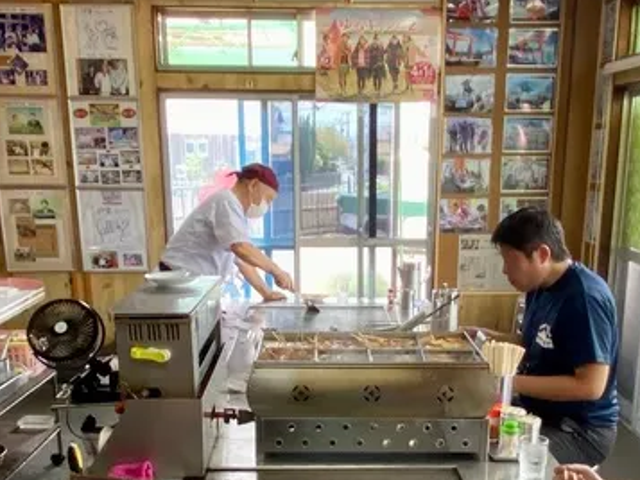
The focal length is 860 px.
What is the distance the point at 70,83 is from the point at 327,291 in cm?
220

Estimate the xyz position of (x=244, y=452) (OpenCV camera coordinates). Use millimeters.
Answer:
(-210, 601, 2331)

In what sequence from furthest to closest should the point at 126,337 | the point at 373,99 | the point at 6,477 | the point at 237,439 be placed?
the point at 373,99, the point at 6,477, the point at 237,439, the point at 126,337

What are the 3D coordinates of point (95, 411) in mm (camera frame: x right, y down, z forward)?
(-574, 448, 2167)

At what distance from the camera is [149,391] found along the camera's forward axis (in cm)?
205

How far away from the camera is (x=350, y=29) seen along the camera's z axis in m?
5.89

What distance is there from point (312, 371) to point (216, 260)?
2.89 meters

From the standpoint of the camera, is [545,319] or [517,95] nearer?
[545,319]

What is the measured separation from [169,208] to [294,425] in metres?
3.98

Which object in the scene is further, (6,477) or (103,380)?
(6,477)

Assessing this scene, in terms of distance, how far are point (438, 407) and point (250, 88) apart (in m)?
4.01

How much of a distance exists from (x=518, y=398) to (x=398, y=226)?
3.13 metres

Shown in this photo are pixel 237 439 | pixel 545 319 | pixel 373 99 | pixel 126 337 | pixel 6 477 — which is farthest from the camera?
pixel 373 99

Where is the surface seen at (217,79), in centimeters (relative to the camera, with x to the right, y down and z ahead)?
(-67, -100, 590)

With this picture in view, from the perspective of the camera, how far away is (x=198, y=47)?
233 inches

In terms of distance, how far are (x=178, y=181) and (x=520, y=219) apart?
3.63 meters

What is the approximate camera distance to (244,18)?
5893 millimetres

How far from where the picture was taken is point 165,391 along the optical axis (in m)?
2.05

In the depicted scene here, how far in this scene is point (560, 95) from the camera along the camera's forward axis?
593 cm

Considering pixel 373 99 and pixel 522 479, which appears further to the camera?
pixel 373 99

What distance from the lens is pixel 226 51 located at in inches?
233

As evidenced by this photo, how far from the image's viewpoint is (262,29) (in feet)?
19.4

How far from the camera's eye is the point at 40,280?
606 cm
